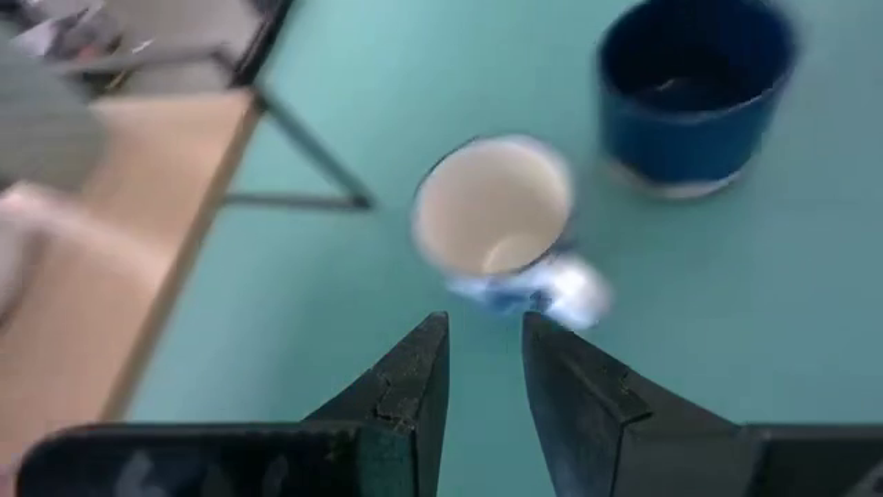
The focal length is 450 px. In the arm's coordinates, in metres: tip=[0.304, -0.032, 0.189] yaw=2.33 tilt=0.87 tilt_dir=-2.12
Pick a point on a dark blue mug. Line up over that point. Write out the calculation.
Dark blue mug: pixel (697, 54)
Where the gripper would land: (556, 424)
Error right in the image ≈ 0.124 m
Error up in the image ≈ 0.220 m
Image right, in the arm's axes = (cos(yaw), sin(yaw)) = (cos(2.33), sin(2.33)) = (-0.688, 0.725)
Image up, in the arm's axes = (-sin(yaw), cos(yaw)) = (-0.725, -0.688)
Move = error right × image right + error up × image up = 0.124 × (-0.688, 0.725) + 0.220 × (-0.725, -0.688) = (-0.245, -0.061) m
Target = tip + move = (0.304, -0.032) + (-0.245, -0.061) = (0.059, -0.093) m
Length of the move = √((-0.245)² + (-0.061)²) = 0.252 m
Lined up before moving (within 0.02 m)? 0.252 ≥ 0.02, so no
